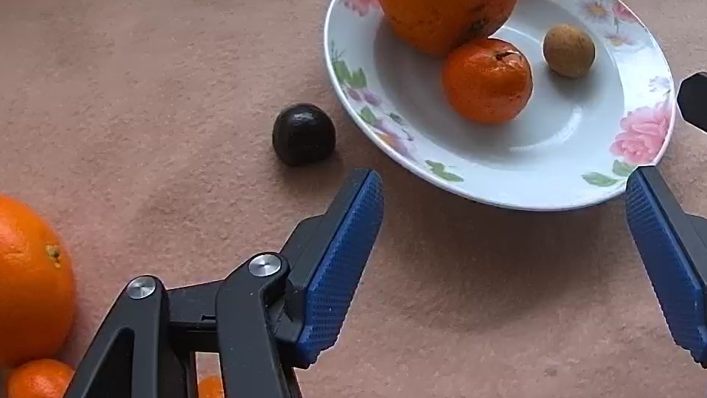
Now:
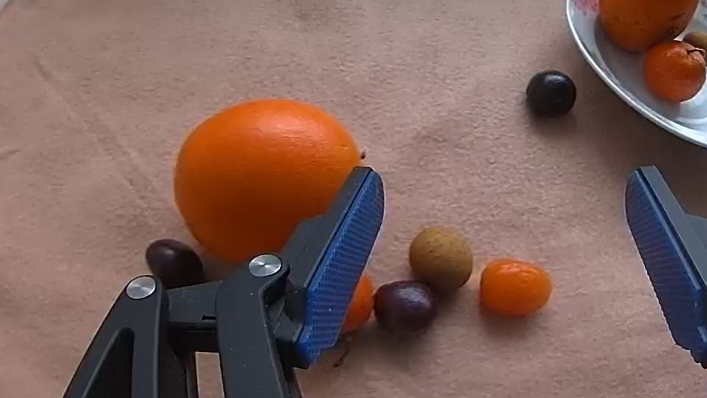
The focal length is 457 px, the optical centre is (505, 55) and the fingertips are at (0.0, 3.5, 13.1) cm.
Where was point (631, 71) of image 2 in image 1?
[429, 87]
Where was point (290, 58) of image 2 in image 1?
[43, 117]
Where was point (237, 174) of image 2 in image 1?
out of view
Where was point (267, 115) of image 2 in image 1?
out of view
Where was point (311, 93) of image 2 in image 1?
[54, 160]
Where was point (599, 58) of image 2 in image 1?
[369, 79]
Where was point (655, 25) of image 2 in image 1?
[449, 22]
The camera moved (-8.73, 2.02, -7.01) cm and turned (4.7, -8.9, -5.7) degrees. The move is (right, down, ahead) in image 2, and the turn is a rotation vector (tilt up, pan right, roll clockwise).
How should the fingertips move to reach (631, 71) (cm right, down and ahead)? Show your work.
Same point in image 1: (429, 87)
Lens distortion: small
Without the rotation = (429, 87) rotated by (-4.7, 8.9, 5.7) degrees = (496, 120)
Shift in x = 496 − 631 = -135 px
Pixels from centre = 496 − 505 = -9 px
Depth = (focal length × move right − pixels from centre × move ahead) / shift = (457 × (-8.73) − (-9) × (-7.01)) / (-135) = (-3989.61 − 63.09) / (-135) = -4052.7 / (-135) = 30.0 cm
Right of the camera ≈ 8.5 cm
Down from the camera ≈ 1.1 cm
Offset = (right, down, depth) − fingertips = (8.5, 1.1, 30.0) − (0.0, 3.5, 13.1) = (8.5, -2.4, 16.9) cm
Would closing now pinch that exact spot? no
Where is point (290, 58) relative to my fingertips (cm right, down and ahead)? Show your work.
Same point in image 1: (43, 117)
Lens distortion: too large to triangulate
Depth by eye ≈ 23.5 cm
Right of the camera ≈ -12.0 cm
Down from the camera ≈ 0.1 cm
Offset = (right, down, depth) − fingertips = (-12.0, 0.1, 23.5) − (0.0, 3.5, 13.1) = (-12.0, -3.4, 10.4) cm
Would closing now pinch that exact spot? no
